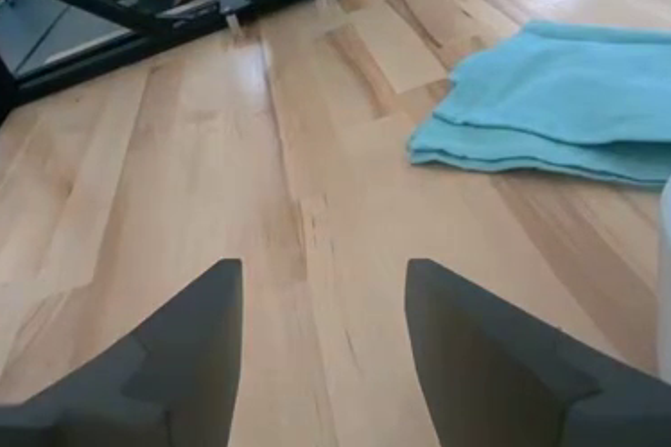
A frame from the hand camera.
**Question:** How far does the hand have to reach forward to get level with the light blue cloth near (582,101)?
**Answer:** Around 233 mm to go.

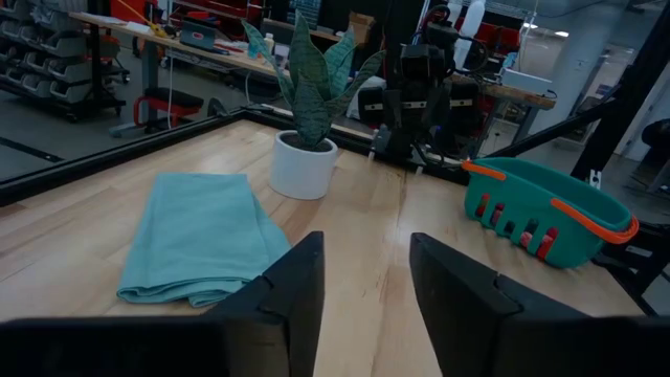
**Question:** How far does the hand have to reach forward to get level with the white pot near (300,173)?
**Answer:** Around 363 mm to go.

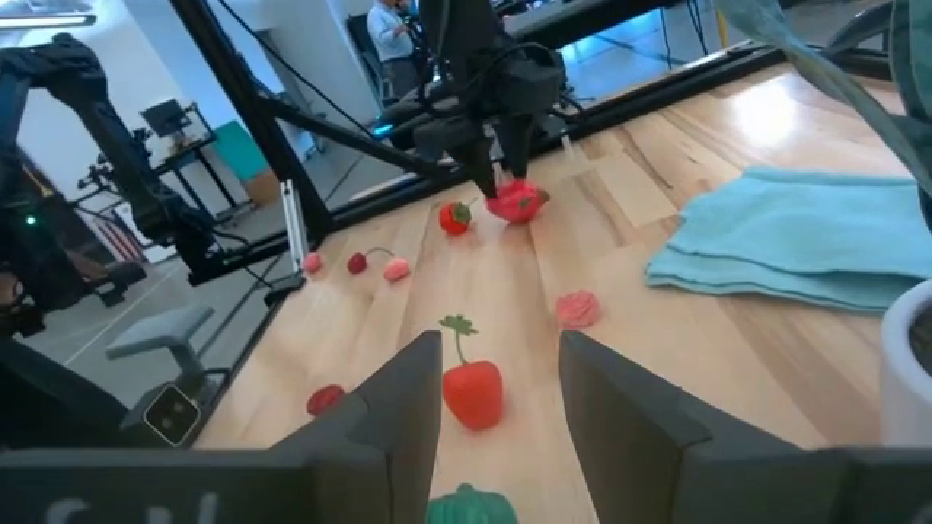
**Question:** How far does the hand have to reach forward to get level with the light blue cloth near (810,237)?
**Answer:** Around 203 mm to go.

